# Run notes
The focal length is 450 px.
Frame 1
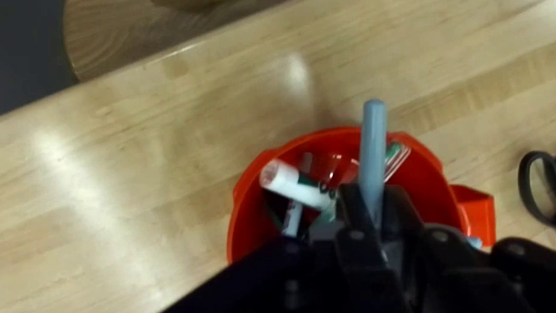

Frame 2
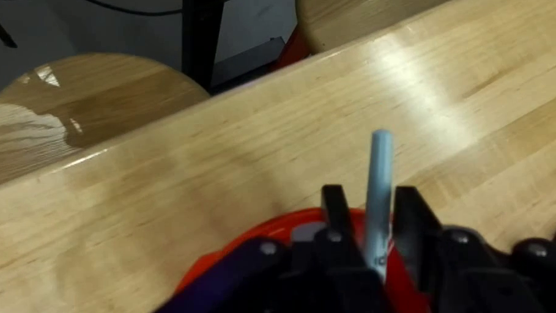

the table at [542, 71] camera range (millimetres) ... 327
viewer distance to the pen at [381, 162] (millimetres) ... 174
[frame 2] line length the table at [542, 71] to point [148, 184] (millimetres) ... 289
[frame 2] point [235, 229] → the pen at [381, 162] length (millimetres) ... 113
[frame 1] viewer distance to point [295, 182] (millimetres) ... 261
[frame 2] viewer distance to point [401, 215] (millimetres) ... 160
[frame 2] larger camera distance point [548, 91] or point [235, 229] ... point [548, 91]
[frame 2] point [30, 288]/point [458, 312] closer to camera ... point [458, 312]
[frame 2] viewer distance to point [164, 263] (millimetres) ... 246
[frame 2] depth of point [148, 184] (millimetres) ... 255
